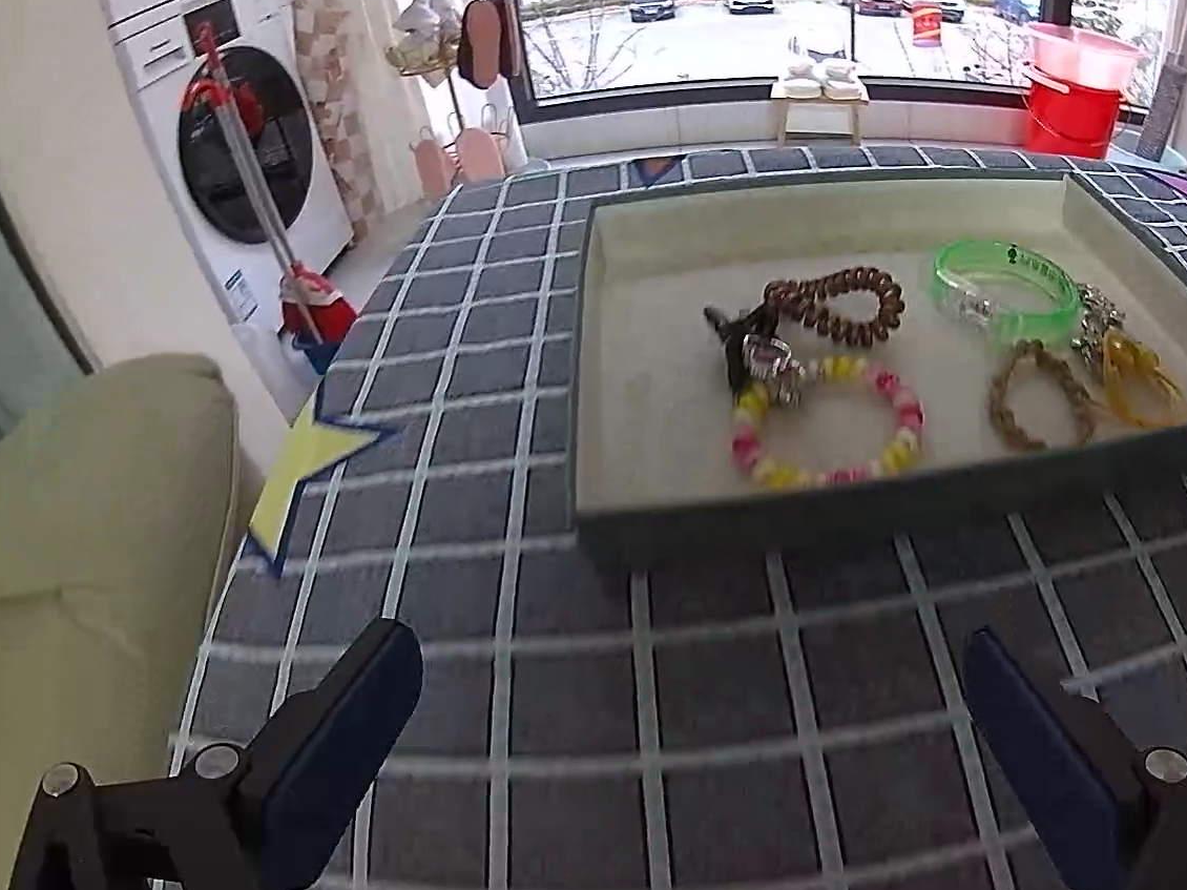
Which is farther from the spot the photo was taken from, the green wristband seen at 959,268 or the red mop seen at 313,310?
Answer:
the red mop
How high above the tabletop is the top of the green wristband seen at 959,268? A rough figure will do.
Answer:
approximately 2 cm
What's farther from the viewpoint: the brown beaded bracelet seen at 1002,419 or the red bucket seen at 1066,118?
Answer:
the red bucket
